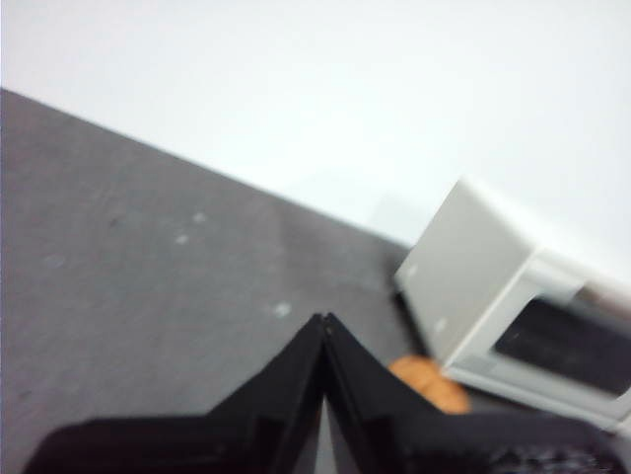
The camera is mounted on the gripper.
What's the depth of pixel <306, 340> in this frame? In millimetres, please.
Along the camera's viewing axis, pixel <306, 340> is 109 mm out.
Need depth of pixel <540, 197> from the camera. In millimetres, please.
The camera sees pixel <540, 197> at a depth of 937 mm.
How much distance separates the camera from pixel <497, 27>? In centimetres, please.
Measured from the camera, pixel <497, 27> is 74.2 cm away.
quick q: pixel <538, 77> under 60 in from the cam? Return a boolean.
true
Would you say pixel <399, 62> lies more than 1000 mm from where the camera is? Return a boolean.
false
